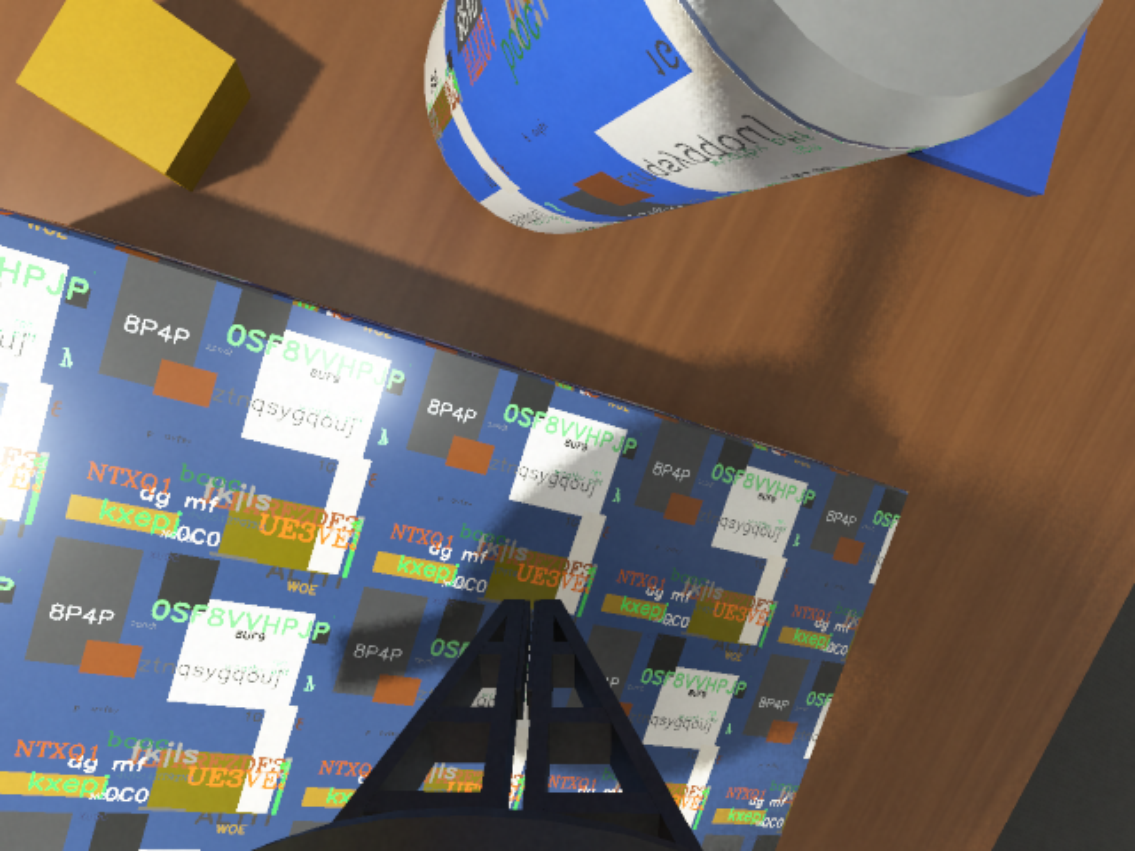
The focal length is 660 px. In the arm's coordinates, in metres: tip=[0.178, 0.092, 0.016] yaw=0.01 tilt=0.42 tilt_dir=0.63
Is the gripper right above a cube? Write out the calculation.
Cube: at (139, 82)
Spot straight below the gripper: (518, 590)
Error right in the image ≈ -0.068 m
Error up in the image ≈ 0.107 m
Image right, in the arm's axes = (cos(yaw), sin(yaw)) = (cos(0.01), sin(0.01)) = (1.000, 0.010)
Image up, in the arm's axes = (-sin(yaw), cos(yaw)) = (-0.010, 1.000)
Move = error right · image right + error up · image up = -0.068 · (1.000, 0.010) + 0.107 · (-0.010, 1.000) = (-0.069, 0.106) m
Goal = tip + move = (0.178, 0.092) + (-0.069, 0.106) = (0.109, 0.198) m
Distance to move = √((-0.069)² + 0.106²) = 0.126 m
Lined up (within 0.02 m)? 0.126 ≥ 0.02, so no
